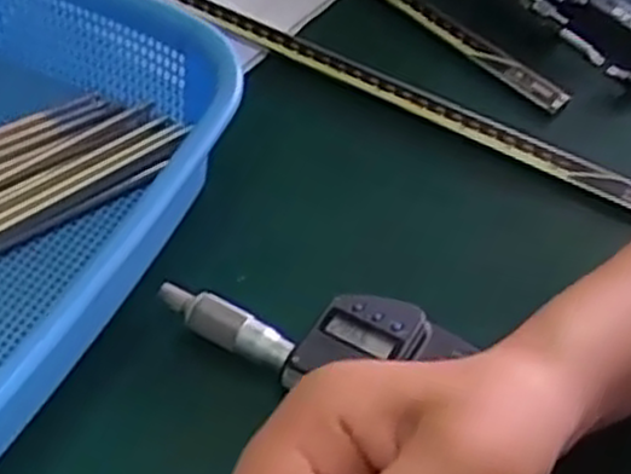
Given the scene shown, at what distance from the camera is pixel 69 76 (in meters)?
0.49

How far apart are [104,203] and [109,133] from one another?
4.0 cm

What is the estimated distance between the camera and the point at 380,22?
1.738 ft

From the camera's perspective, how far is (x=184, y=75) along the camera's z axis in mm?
447

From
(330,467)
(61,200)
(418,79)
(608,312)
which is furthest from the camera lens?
(418,79)

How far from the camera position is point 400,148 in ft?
1.61

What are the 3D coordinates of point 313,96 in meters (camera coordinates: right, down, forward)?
(-0.001, -0.076, 0.503)

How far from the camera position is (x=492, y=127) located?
1.581ft

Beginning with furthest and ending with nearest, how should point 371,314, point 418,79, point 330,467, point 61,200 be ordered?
1. point 418,79
2. point 61,200
3. point 371,314
4. point 330,467

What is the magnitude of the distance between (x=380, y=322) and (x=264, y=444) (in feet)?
0.52

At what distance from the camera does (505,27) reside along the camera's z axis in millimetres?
517

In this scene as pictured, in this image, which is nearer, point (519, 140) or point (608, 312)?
point (608, 312)

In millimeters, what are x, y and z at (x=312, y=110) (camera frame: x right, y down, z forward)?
(-2, -68, 504)

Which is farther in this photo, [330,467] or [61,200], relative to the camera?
[61,200]

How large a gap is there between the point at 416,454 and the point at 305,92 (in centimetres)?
30.0

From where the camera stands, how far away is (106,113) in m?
0.47

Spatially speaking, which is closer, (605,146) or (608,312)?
(608,312)

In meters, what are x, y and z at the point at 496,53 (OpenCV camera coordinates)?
(0.099, -0.100, 0.513)

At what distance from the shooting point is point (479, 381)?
260 mm

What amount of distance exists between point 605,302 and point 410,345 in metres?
0.10

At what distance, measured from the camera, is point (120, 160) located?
45.5 cm

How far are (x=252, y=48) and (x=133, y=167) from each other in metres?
0.11

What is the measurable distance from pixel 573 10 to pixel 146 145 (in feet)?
0.82
